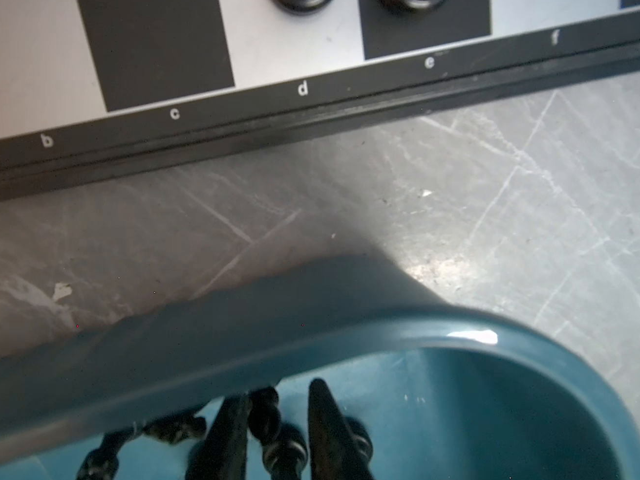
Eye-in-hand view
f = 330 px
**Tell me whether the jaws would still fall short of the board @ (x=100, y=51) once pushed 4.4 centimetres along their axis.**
No.

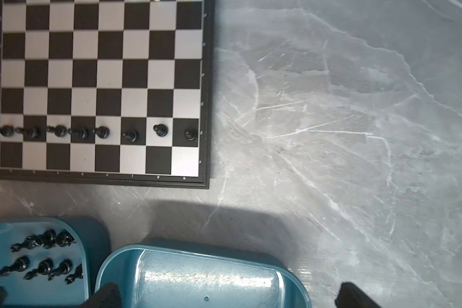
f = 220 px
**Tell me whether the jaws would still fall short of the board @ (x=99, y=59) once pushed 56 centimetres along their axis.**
No.

